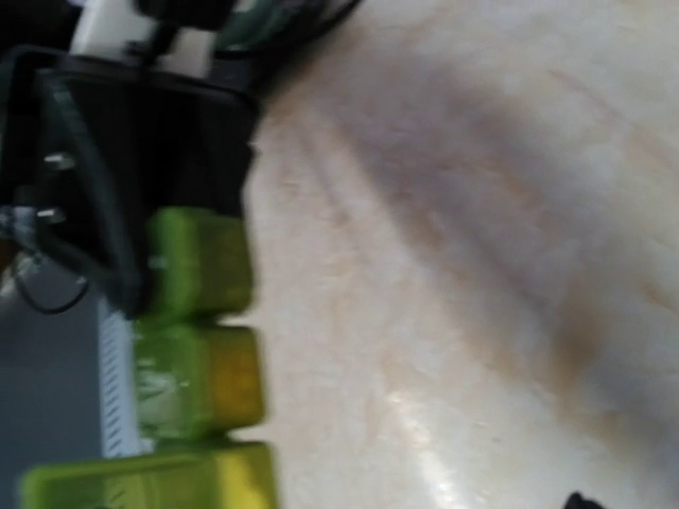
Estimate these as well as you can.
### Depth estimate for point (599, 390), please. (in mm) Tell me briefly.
In camera coordinates, point (599, 390) has a depth of 201 millimeters.

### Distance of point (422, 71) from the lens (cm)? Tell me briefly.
From the lens, point (422, 71) is about 35.7 centimeters away.

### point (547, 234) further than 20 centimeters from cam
Yes.

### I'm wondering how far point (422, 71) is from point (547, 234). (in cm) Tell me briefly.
The 3D distance between point (547, 234) and point (422, 71) comes to 16.5 centimeters.

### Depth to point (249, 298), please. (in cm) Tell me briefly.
From where the picture was taken, point (249, 298) is about 13.7 centimeters away.

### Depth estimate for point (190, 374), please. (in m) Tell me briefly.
The estimated depth of point (190, 374) from the camera is 0.120 meters.

